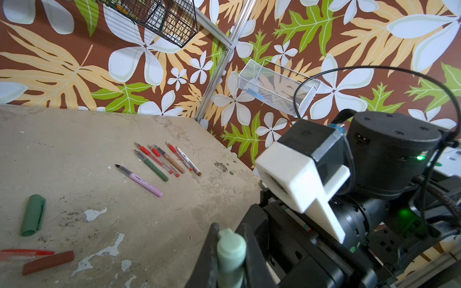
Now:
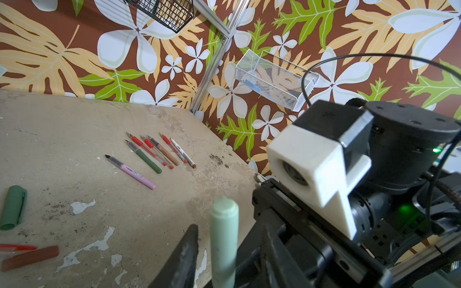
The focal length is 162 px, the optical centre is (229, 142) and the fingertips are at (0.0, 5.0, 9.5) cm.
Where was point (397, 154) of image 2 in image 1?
[384, 163]
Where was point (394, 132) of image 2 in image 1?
[378, 142]
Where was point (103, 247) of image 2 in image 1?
[114, 252]
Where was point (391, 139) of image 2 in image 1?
[376, 148]
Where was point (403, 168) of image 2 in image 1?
[392, 175]
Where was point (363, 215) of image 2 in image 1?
[357, 220]
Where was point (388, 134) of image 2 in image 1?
[374, 144]
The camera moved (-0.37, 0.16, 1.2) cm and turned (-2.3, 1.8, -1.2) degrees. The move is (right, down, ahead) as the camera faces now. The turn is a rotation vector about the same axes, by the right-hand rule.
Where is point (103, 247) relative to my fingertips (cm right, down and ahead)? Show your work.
Match in image 1: (114, 252)
Lens distortion: small
Without the rotation = (114, 252) rotated by (2.3, -1.8, 1.2) degrees = (107, 243)
Disparity in x = 107 - 103 = 4 px, too small to triangulate
Depth by eye: about 22.8 cm
Right of the camera: about -17.9 cm
Down from the camera: about 13.9 cm
From the fingertips = (right, down, depth) - fingertips = (-17.9, 13.9, 22.8) - (0.0, 5.0, 9.5) = (-17.9, 8.9, 13.3) cm
Would the fingertips close on that exact spot? no
